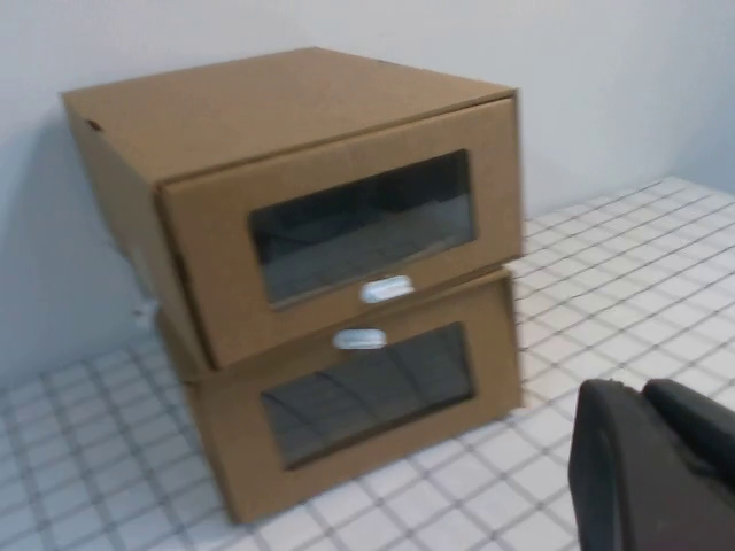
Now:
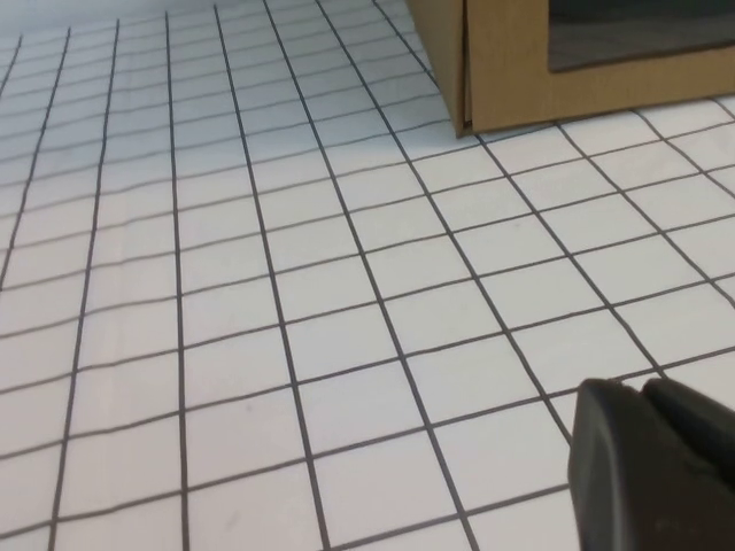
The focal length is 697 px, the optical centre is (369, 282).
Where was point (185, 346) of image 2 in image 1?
out of view
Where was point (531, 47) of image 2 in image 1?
[271, 461]
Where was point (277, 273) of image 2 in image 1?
out of view
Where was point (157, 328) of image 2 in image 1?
out of view
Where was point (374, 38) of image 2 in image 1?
[154, 417]
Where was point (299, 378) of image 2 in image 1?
out of view
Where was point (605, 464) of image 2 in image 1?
on the gripper
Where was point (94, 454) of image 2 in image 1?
out of view
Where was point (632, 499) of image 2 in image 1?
on the gripper
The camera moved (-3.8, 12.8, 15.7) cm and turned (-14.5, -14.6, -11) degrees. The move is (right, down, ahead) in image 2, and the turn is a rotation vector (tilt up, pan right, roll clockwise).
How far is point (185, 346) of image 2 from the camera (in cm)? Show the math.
Same point in image 1: out of view, so can't triangulate
Depth ≈ 32.8 cm
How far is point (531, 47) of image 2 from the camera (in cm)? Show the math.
Same point in image 1: (271, 461)
Lens distortion: small
With the camera's turn undone = (271, 461) rotated by (14.5, 14.6, 11) degrees = (435, 276)
Shift in y = 276 - 47 = 229 px
Pixels from centre = 276 - 282 = -6 px
Depth = (focal length * move down - pixels from centre * move ahead) / shift = (697 * 12.8 - (-6) * 15.7) / 229 = (8921.6 - (-94.2)) / 229 = 9015.8 / 229 = 39.4 cm
